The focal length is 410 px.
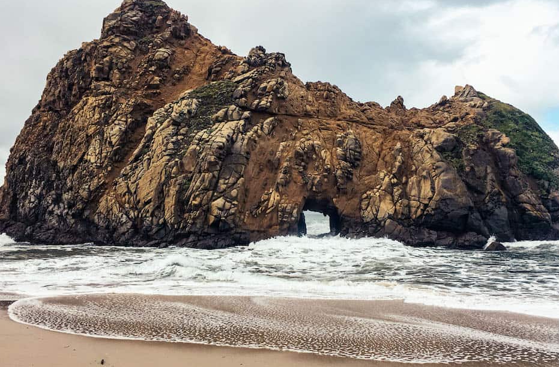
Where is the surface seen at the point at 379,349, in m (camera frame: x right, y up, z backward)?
(1.86, -3.06, -7.65)

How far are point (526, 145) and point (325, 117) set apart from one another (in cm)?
1831

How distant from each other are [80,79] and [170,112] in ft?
35.3

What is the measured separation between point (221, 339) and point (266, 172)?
23.5 m

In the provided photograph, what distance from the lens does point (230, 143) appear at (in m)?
30.8

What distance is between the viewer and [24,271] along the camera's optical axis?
1764 cm

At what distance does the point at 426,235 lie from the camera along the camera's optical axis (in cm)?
3056

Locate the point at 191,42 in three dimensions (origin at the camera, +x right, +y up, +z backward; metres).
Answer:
(-9.02, 14.46, -41.04)

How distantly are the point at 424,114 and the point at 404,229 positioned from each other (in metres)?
15.1

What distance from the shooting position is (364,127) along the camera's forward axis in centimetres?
3592

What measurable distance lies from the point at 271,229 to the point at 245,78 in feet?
44.2

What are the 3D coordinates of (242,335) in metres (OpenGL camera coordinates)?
(-0.76, -3.10, -8.54)

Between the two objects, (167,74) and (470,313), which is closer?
(470,313)

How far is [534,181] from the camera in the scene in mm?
33819

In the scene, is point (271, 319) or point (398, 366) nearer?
point (398, 366)

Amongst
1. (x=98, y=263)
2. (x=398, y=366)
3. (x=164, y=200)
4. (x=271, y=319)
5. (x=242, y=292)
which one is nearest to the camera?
(x=398, y=366)

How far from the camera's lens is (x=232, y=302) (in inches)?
475

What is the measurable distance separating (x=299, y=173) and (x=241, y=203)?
5.33m

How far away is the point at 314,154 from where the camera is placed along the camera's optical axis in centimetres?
3279

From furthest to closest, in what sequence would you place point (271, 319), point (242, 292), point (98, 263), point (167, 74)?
point (167, 74) > point (98, 263) > point (242, 292) > point (271, 319)

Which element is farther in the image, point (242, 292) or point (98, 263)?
point (98, 263)

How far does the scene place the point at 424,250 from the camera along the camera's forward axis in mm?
27492

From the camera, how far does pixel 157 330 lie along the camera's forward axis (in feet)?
29.3
